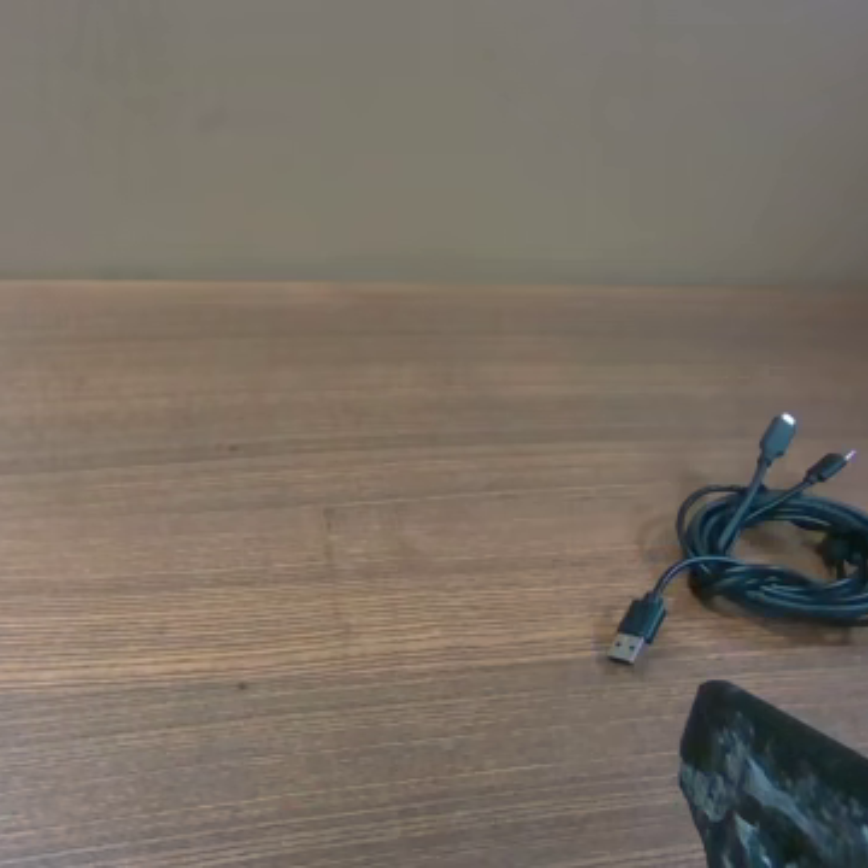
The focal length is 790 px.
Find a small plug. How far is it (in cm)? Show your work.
Location: (644, 613)
Edge pixels: (621, 662), (655, 595)
Apparent span = √((655 - 621)² + (662 - 595)²) = 75 px
True span ≈ 3.3 cm
Distance from the camera = focal length · true span / apparent span = 790 · 3.3 / 75 = 34.8 cm
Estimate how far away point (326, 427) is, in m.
0.452
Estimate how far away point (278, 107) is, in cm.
56.4
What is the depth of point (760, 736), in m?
0.080
